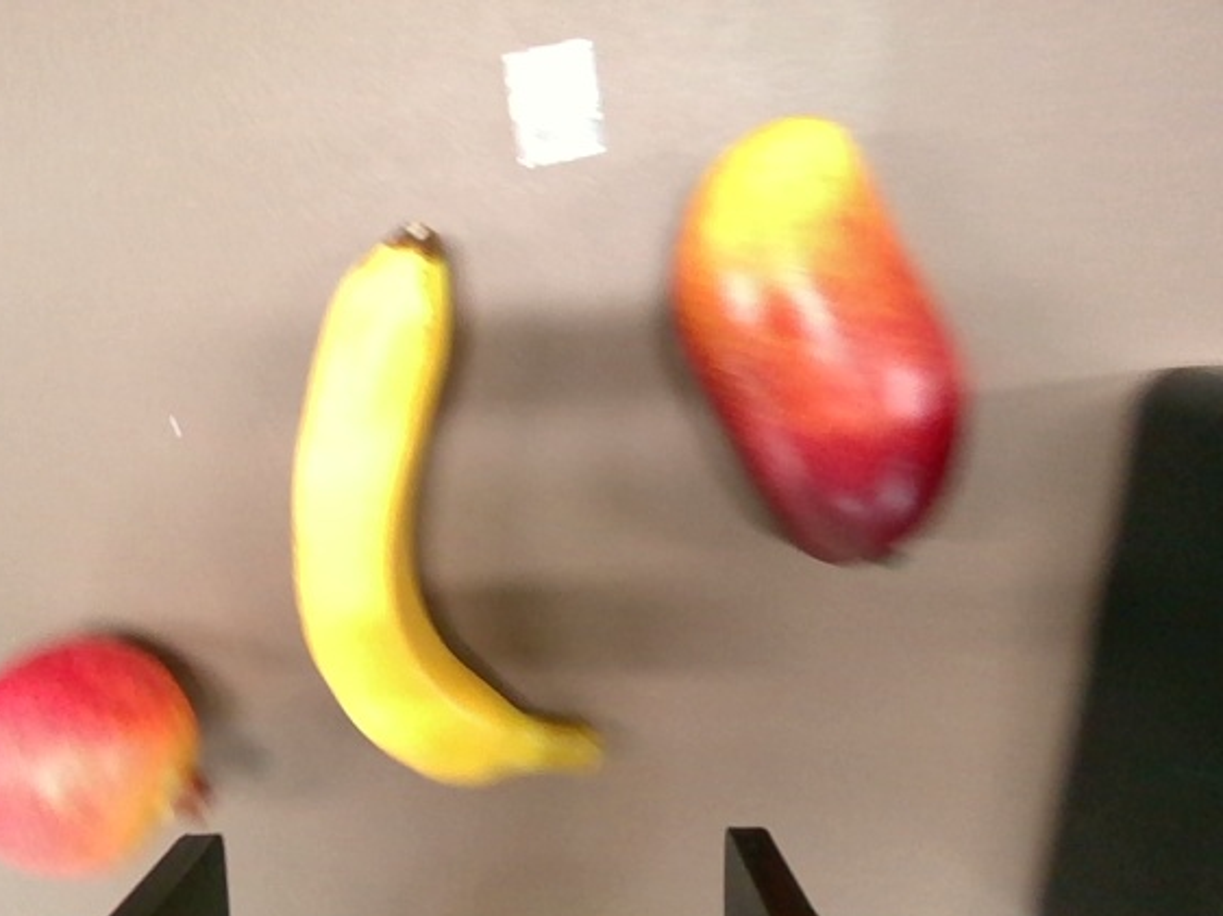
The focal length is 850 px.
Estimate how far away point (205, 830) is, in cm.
34.8
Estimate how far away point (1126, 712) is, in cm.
25.8
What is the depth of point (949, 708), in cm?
29.6
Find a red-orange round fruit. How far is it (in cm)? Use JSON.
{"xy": [68, 751], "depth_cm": 26.6}
